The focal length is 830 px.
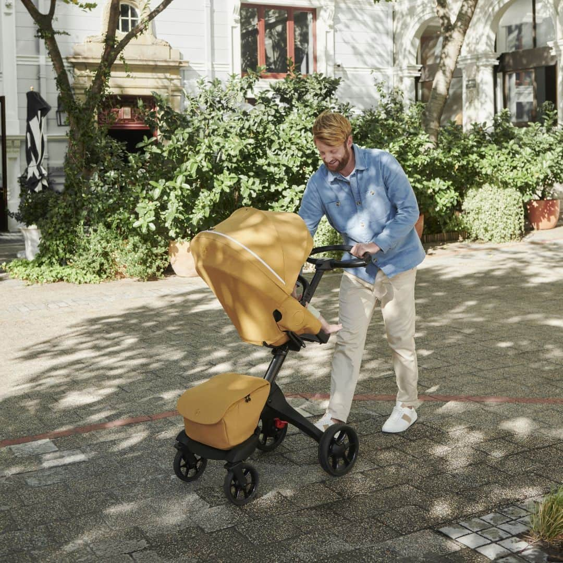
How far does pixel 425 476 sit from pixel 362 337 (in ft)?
2.79

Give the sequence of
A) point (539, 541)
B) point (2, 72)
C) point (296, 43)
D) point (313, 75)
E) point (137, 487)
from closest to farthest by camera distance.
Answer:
point (539, 541) → point (137, 487) → point (313, 75) → point (2, 72) → point (296, 43)

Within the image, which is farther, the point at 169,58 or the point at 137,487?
the point at 169,58

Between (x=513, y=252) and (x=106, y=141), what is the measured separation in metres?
6.39

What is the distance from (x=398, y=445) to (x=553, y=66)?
694 inches

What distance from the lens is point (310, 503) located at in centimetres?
403

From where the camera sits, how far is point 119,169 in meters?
11.8

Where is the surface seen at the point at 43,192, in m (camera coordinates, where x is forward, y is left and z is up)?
(12.72, 3.64, 1.36)

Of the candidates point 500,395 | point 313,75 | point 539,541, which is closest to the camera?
point 539,541

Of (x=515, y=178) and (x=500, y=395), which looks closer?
(x=500, y=395)

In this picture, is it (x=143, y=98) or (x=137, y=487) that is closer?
(x=137, y=487)

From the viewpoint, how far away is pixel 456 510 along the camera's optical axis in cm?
390

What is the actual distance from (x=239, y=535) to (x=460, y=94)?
2181 centimetres

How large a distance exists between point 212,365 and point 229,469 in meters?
2.90

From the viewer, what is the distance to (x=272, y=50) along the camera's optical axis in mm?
22344

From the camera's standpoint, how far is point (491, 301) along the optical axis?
926 cm

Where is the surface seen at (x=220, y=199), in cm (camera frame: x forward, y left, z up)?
(1171, 85, 115)

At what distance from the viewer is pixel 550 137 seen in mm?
15273

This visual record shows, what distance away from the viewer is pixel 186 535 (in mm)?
3707

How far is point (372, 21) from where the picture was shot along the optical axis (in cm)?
2323

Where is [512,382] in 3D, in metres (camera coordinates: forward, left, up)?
(6.02, -1.67, -0.73)

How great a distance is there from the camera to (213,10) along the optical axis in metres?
20.9

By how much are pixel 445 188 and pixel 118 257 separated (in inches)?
212
